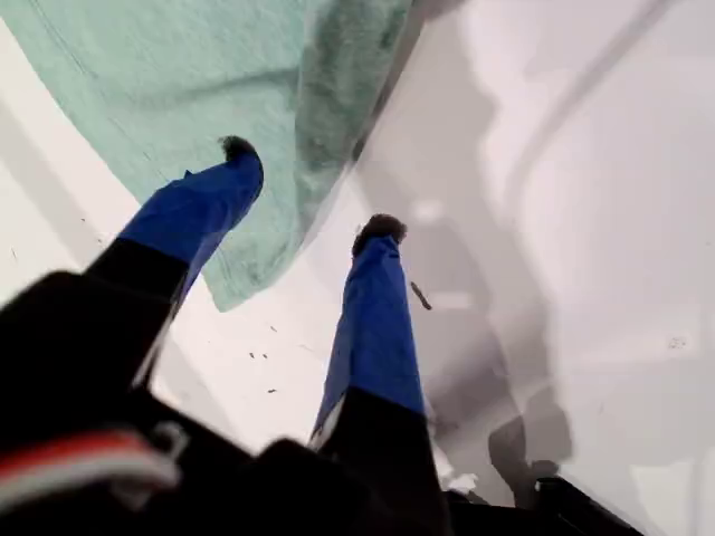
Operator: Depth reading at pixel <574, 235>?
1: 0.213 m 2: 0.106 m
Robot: 1: 0.213 m
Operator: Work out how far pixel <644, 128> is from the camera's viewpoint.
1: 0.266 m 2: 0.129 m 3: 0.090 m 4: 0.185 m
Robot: 4: 0.185 m
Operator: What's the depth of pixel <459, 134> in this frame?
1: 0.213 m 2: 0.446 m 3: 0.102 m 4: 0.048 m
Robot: 1: 0.213 m
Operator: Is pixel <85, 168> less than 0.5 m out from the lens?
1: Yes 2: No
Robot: 1: Yes
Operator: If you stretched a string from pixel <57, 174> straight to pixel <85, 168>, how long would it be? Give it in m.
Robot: 0.022 m
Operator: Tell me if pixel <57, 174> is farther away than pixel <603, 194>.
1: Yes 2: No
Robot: 1: Yes
